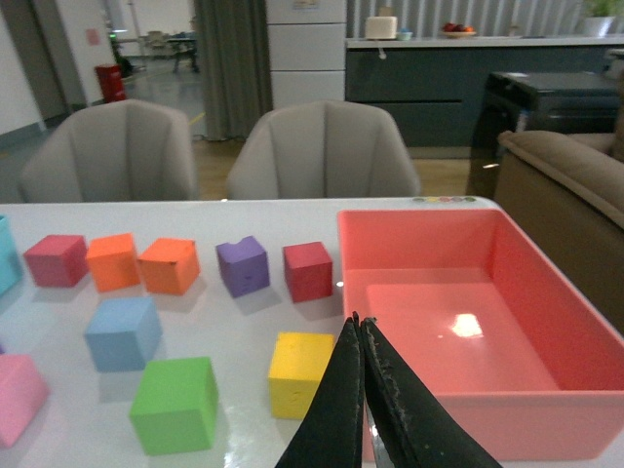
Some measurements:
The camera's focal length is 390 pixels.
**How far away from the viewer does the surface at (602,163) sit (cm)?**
121.4 cm

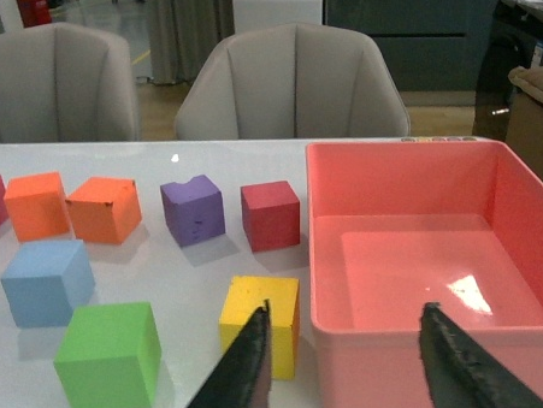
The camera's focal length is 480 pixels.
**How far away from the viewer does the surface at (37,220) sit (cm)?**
60.0 cm

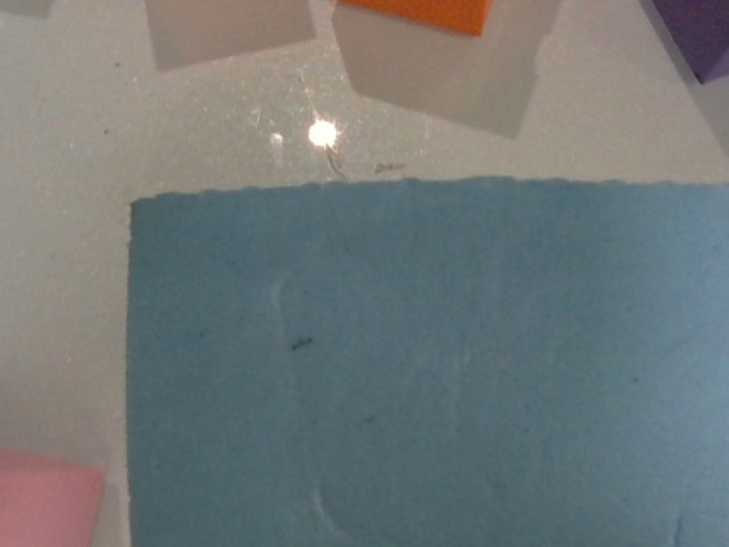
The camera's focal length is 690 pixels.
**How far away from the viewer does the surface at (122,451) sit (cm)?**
21.4 cm

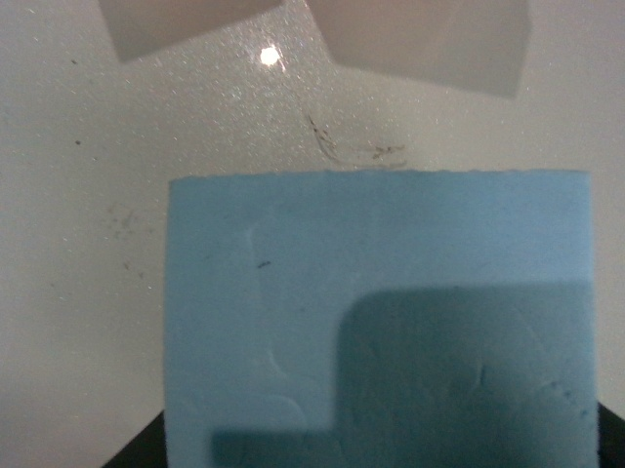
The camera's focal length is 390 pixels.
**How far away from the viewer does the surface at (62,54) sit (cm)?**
13.3 cm

